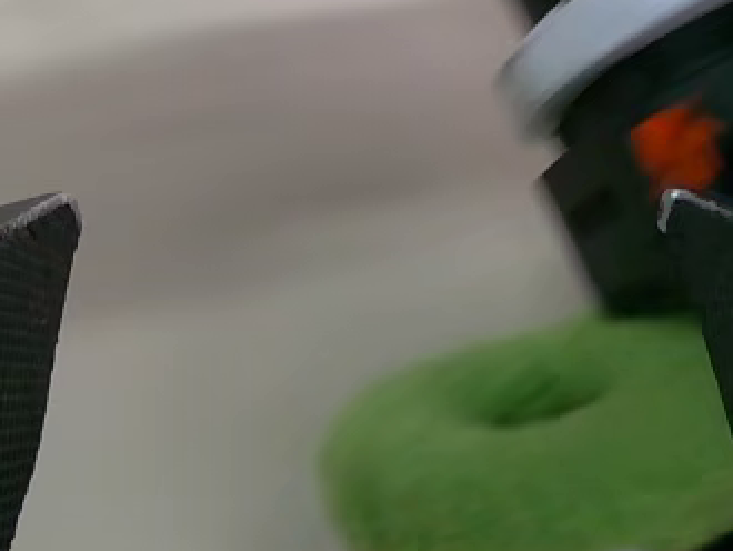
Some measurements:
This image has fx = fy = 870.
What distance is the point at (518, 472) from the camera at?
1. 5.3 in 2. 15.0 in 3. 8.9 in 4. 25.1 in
1.
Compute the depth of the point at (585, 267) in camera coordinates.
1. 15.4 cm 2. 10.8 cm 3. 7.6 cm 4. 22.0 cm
1.
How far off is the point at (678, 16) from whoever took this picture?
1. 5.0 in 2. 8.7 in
1.
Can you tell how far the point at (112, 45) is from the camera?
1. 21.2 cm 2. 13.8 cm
1.
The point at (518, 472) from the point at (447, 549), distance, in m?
0.016 m
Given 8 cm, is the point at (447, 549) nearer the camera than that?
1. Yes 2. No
2.
